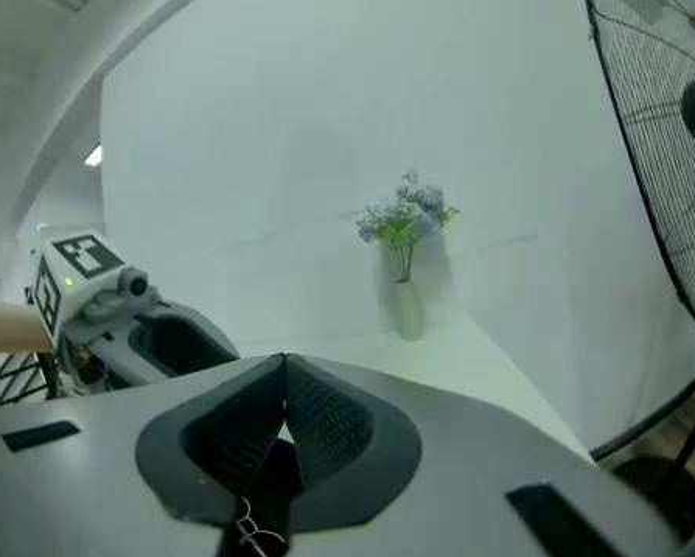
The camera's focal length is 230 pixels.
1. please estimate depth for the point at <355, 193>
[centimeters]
Roughly 48.8 cm
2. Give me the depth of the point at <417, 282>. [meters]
Roughly 0.505 m
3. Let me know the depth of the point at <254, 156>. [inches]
Roughly 19.5 in
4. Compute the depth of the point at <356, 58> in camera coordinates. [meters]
Roughly 0.420 m
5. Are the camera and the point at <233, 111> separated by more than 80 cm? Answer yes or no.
No
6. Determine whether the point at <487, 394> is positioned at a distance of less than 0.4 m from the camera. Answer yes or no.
Yes
